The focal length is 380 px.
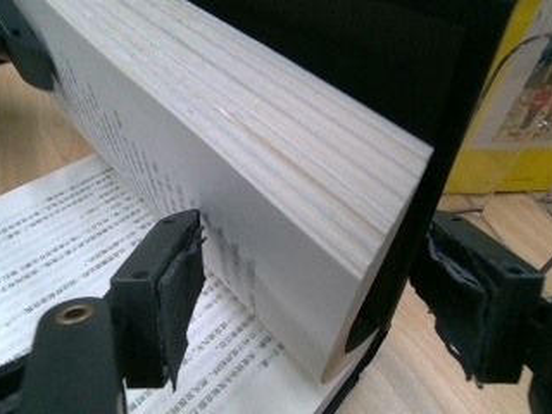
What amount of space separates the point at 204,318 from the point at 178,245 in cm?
10.4

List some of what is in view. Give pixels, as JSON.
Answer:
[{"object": "page block", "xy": [275, 173]}]

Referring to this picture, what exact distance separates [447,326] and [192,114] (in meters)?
0.082

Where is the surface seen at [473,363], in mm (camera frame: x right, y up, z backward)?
(38, -30, -71)

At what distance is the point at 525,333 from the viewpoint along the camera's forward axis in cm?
6.6

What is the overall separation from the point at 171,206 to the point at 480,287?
0.116 meters

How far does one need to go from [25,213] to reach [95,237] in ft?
0.165

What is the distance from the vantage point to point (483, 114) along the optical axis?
0.689 ft

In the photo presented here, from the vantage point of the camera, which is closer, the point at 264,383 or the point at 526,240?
the point at 264,383

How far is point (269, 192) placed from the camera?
0.088m

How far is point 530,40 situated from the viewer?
0.629 feet

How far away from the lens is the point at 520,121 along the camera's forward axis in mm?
216

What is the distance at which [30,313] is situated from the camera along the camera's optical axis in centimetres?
18.2

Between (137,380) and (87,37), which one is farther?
(87,37)

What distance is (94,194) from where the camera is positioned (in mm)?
234

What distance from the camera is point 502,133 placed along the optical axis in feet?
0.714

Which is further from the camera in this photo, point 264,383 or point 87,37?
point 264,383

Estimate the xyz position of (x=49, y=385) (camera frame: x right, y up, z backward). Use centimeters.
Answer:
(-3.0, -2.4, -5.0)
